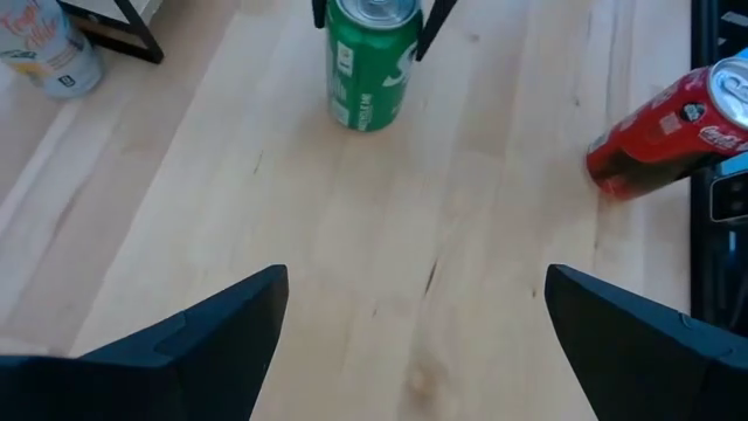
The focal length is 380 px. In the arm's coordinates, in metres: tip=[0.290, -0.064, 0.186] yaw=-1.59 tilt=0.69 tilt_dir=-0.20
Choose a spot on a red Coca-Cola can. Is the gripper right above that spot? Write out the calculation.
Red Coca-Cola can: pixel (684, 132)
Going straight down, the gripper lands at: (356, 320)
Offset right in the picture ≈ 0.214 m
Offset up in the picture ≈ 0.118 m
Picture right, in the arm's axes = (cos(yaw), sin(yaw)) = (cos(-1.59), sin(-1.59)) = (-0.019, -1.000)
Picture up, in the arm's axes = (-sin(yaw), cos(yaw)) = (1.000, -0.019)
Move = offset right · picture right + offset up · picture up = 0.214 · (-0.019, -1.000) + 0.118 · (1.000, -0.019) = (0.114, -0.216) m
Goal = tip + move = (0.290, -0.064) + (0.114, -0.216) = (0.404, -0.280) m
Length of the move = √(0.114² + (-0.216)²) = 0.244 m
Lined up (within 0.02 m)? 0.244 ≥ 0.02, so no
